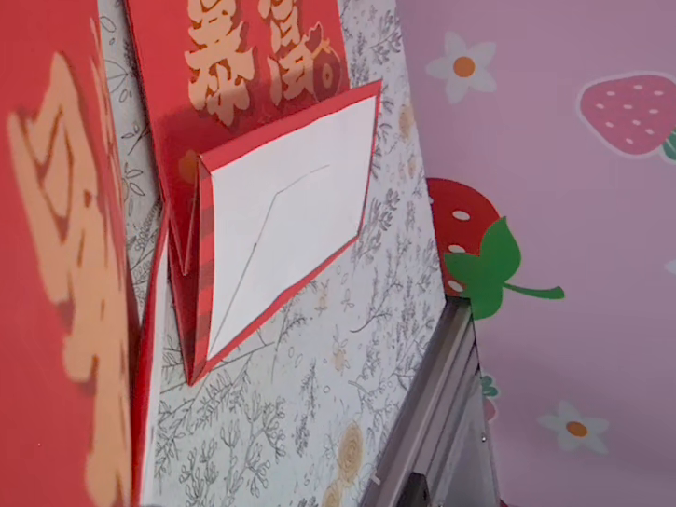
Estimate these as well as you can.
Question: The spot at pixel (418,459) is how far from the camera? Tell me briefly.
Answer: From the lens, the spot at pixel (418,459) is about 22.2in away.

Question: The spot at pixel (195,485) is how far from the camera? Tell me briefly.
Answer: From the lens, the spot at pixel (195,485) is about 11.7in away.

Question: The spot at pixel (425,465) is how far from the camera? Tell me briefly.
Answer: From the lens, the spot at pixel (425,465) is about 22.8in away.

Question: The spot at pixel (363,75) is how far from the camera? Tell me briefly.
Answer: From the lens, the spot at pixel (363,75) is about 18.5in away.

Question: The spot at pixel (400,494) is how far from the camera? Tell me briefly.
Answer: From the lens, the spot at pixel (400,494) is about 20.7in away.

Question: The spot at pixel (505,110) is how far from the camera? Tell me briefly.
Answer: From the lens, the spot at pixel (505,110) is about 23.7in away.

